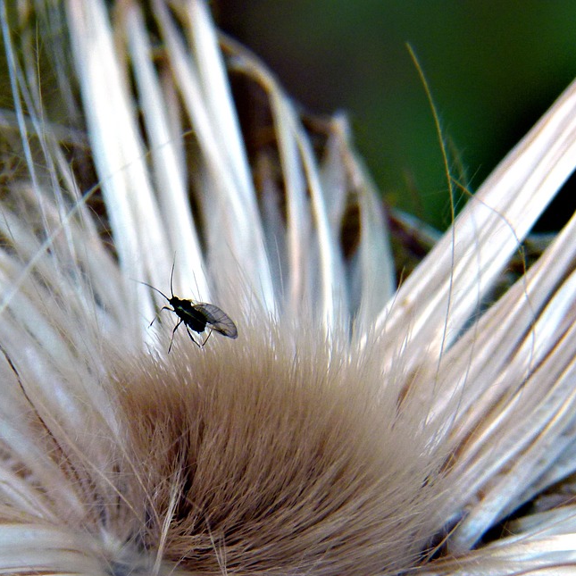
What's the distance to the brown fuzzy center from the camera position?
0.046 m
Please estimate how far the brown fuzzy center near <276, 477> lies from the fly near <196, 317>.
0.008 m
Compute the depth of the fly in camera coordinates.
0.049 m
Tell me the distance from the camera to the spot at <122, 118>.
0.059 m
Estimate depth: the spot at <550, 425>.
0.049 m
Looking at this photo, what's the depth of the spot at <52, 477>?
0.047 m
